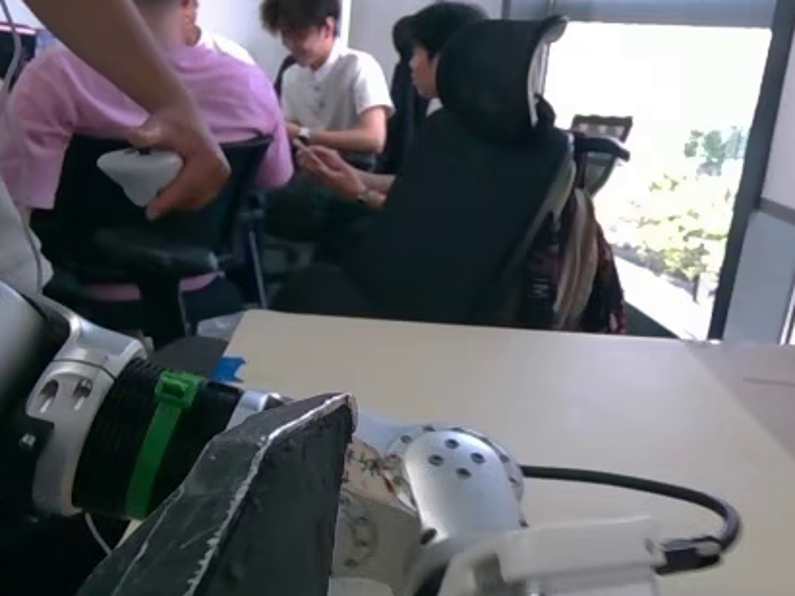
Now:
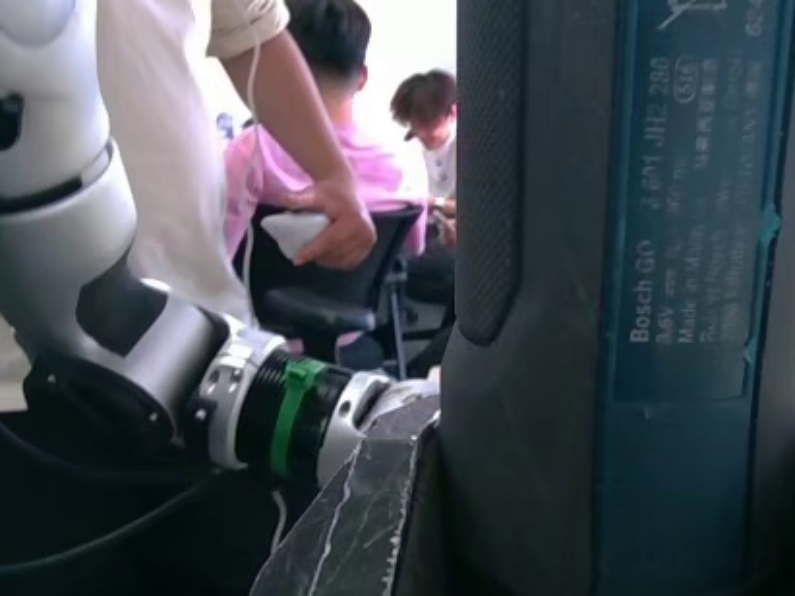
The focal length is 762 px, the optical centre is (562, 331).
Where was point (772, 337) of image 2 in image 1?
moved
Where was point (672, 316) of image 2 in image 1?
moved
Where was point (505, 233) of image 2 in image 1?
moved
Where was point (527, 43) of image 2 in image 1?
moved
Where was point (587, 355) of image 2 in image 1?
moved
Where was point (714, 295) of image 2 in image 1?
moved
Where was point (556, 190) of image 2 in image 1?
moved
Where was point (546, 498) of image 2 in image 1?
moved
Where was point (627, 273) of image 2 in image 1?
moved
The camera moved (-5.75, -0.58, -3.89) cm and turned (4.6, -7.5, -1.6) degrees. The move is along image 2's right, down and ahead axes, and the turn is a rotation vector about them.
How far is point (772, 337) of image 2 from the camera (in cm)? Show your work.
Same point in image 1: it moved, so can't triangulate
Estimated depth: about 7.0 cm
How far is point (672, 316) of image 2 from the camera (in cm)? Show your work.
Same point in image 1: it moved, so can't triangulate
Estimated depth: about 6.5 cm
